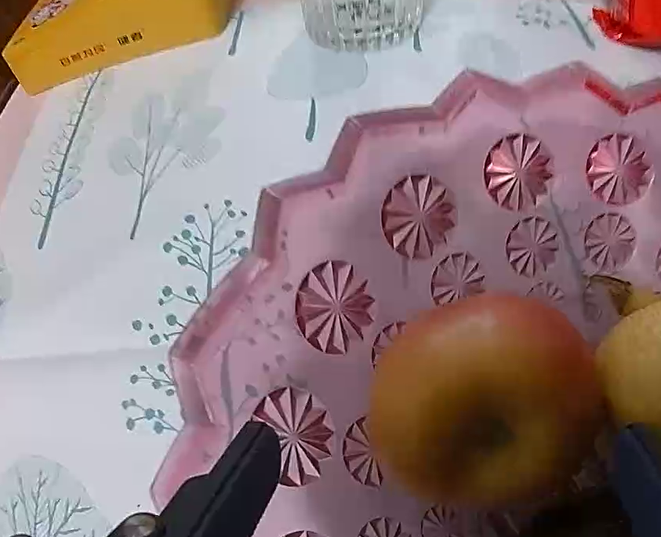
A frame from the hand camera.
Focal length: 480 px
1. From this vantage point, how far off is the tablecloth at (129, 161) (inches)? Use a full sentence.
The distance between the lens and the tablecloth at (129, 161) is 10.3 in.
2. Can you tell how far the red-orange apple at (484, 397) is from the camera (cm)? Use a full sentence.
Along the camera's viewing axis, the red-orange apple at (484, 397) is 11.1 cm out.
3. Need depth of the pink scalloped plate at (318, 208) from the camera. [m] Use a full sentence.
From the lens, the pink scalloped plate at (318, 208) is about 0.152 m away.
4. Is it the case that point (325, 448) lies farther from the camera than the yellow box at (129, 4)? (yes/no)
no
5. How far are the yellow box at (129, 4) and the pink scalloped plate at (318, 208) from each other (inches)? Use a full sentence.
In the real scene, the yellow box at (129, 4) and the pink scalloped plate at (318, 208) are separated by 9.8 in, point to point.
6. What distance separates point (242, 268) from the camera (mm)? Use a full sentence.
Point (242, 268) appears at a camera distance of 140 mm.
